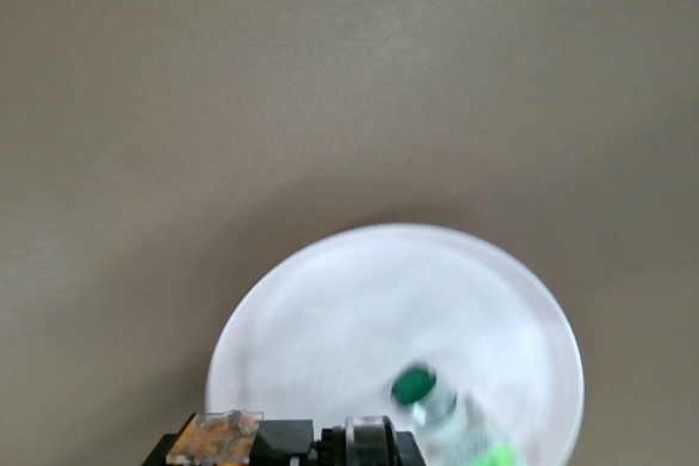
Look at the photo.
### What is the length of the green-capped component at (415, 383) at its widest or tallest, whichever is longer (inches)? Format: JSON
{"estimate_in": 0.9}

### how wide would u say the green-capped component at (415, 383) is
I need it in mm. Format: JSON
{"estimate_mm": 16}

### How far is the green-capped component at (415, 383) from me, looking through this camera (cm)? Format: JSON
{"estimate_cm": 22.9}

